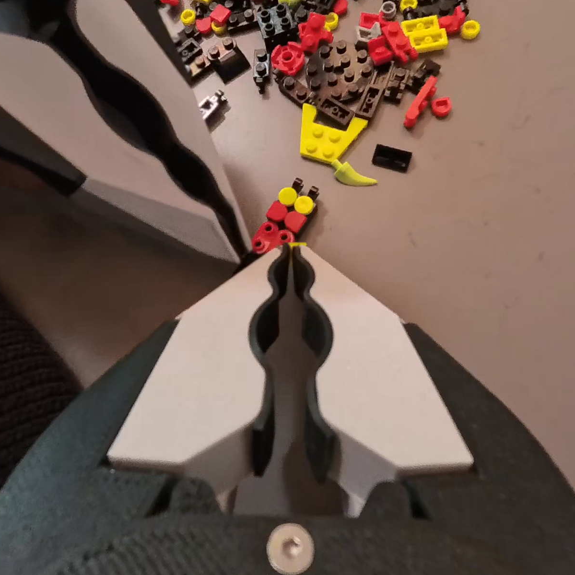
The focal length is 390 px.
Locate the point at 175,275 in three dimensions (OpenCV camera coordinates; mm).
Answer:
(-51, -5, 175)

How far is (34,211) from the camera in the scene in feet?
0.631

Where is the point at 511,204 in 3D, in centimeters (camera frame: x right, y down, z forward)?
(9.4, -3.5, 16.0)

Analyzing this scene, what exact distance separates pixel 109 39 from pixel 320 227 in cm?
10.0

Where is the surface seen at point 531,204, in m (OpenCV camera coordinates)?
(0.102, -0.035, 0.159)

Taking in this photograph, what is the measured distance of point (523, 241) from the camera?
6.17 inches

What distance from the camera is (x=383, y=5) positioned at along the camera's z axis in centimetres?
18.2

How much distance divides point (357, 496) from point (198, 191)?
11.5 centimetres

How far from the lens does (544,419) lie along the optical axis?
0.470ft

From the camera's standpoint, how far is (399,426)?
7.0 centimetres

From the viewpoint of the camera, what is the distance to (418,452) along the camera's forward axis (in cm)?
6.6

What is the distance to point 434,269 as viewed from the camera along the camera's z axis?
160 millimetres

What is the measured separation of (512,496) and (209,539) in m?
0.046

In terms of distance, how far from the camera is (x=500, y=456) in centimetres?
6.5

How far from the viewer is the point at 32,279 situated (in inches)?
7.28
